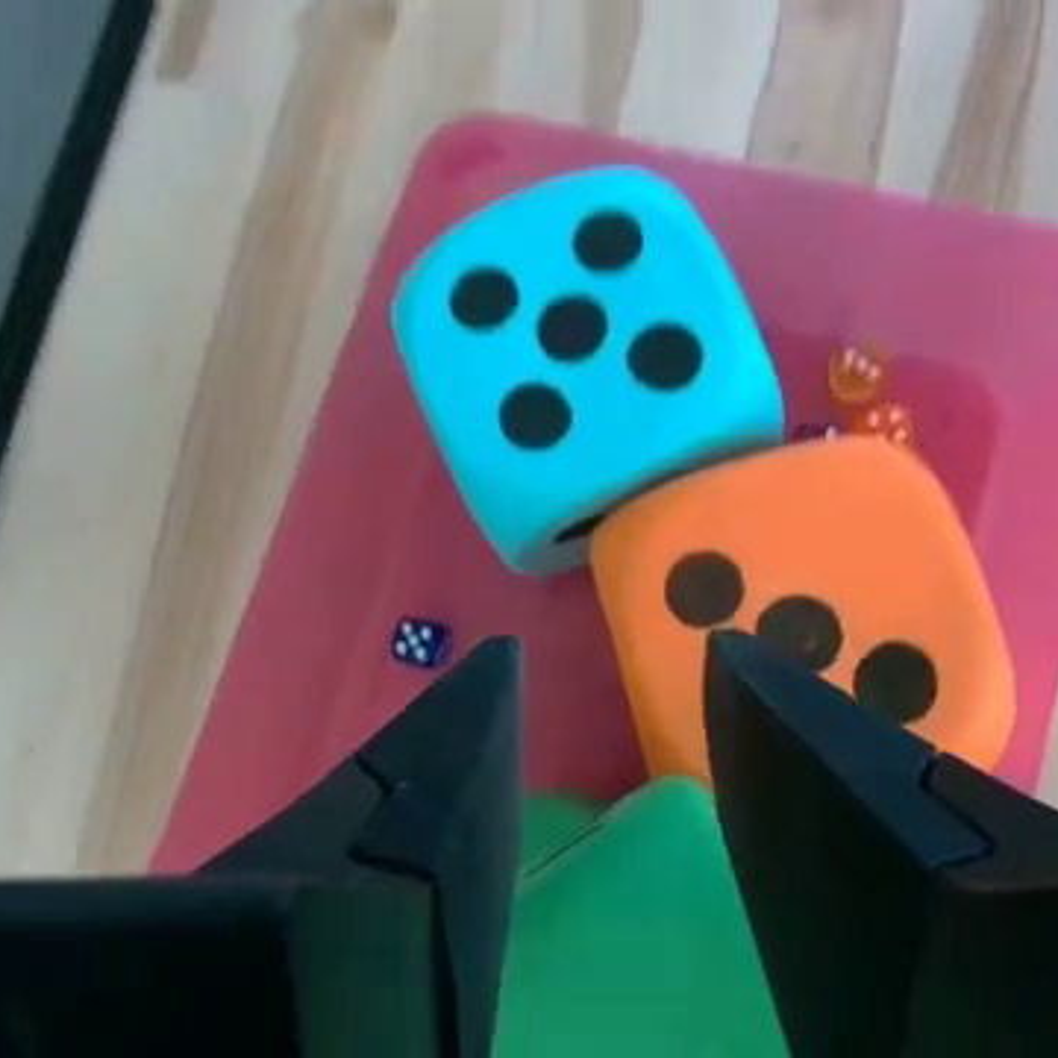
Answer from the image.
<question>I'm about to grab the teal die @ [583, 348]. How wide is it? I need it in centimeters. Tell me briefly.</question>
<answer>The real-world width of the teal die @ [583, 348] is close to 7.9 centimeters.</answer>
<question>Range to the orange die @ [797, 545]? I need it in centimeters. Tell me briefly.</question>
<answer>The depth of the orange die @ [797, 545] is 20.5 centimeters.</answer>
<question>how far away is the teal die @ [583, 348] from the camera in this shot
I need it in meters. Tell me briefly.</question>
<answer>Measured from the camera, the teal die @ [583, 348] is 0.223 meters away.</answer>
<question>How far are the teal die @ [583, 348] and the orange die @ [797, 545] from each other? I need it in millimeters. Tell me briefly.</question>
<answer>The distance of the teal die @ [583, 348] from the orange die @ [797, 545] is about 66 millimeters.</answer>
